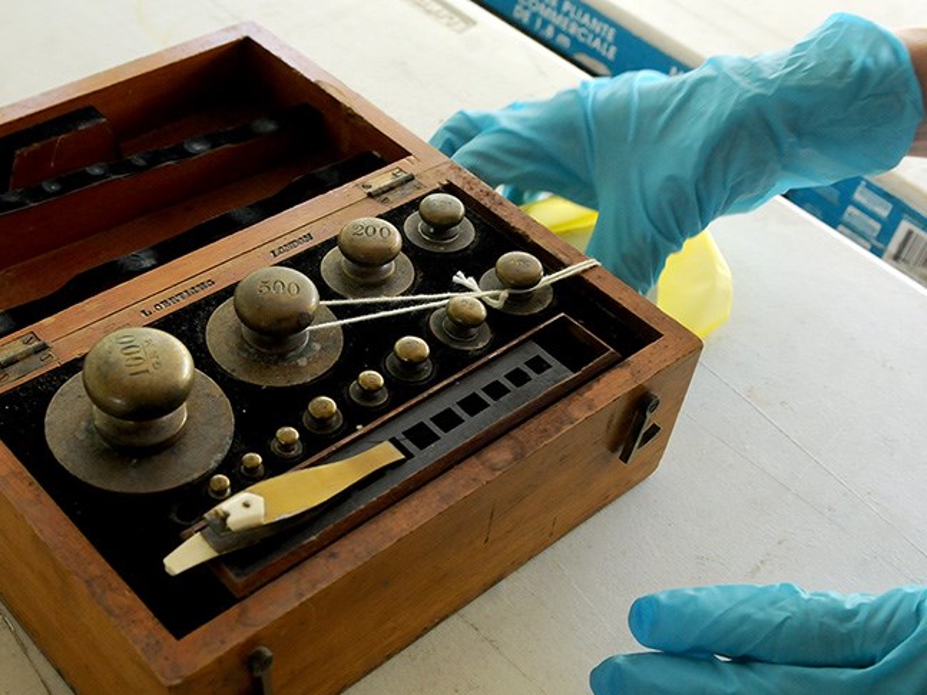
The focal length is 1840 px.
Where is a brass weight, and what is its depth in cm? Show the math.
Position in the image: (139, 416)
Edges: (45, 417), (232, 416)
Size in pixels = √((232 - 45)² + (417 - 416)²) = 187 px
Real size ≈ 5.5 cm
Distance = focal length · real size / size in pixels = 1840 · 5.5 / 187 = 54.1 cm
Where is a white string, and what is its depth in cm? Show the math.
Position in the image: (442, 297)
Edges: (307, 328), (599, 262)
Size in pixels = √((599 - 307)² + (328 - 262)²) = 299 px
Real size ≈ 9.7 cm
Distance = focal length · real size / size in pixels = 1840 · 9.7 / 299 = 59.7 cm
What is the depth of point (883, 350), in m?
0.70
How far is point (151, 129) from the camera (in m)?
0.72
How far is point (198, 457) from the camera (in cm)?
54.8
